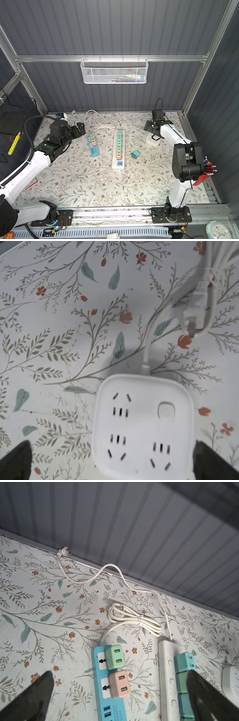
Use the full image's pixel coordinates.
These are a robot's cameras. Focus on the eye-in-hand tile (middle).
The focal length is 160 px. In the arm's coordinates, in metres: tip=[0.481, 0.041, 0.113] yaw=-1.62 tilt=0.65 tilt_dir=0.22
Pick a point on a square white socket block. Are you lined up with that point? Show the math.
Square white socket block: pixel (143, 432)
Spot straight below the gripper: (125, 421)
Offset right in the picture ≈ 0.017 m
Offset up in the picture ≈ -0.008 m
Picture right, in the arm's axes = (cos(yaw), sin(yaw)) = (cos(-1.62), sin(-1.62)) = (-0.049, -0.999)
Picture up, in the arm's axes = (-sin(yaw), cos(yaw)) = (0.999, -0.049)
Move = offset right × picture right + offset up × picture up = 0.017 × (-0.049, -0.999) + (-0.008) × (0.999, -0.049) = (-0.009, -0.017) m
New position = tip + move = (0.481, 0.041) + (-0.009, -0.017) = (0.472, 0.024) m
Length of the move = √((-0.009)² + (-0.017)²) = 0.019 m
Lined up (within 0.02 m)? 0.019 < 0.02, so yes
